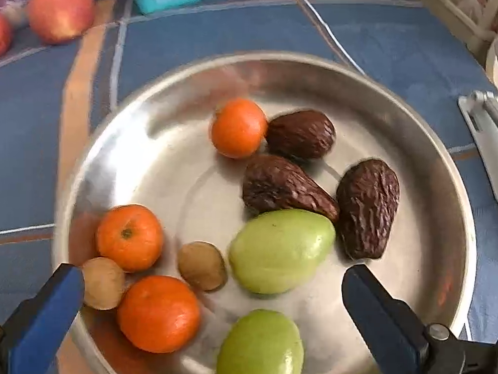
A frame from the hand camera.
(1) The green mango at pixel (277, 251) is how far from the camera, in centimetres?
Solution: 13.2 centimetres.
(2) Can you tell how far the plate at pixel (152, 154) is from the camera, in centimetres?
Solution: 19.7 centimetres from the camera.
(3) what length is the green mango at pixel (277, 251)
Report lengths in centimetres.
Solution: I'd put the green mango at pixel (277, 251) at 5.3 centimetres.
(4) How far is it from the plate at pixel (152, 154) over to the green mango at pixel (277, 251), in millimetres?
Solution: Just about 105 millimetres.
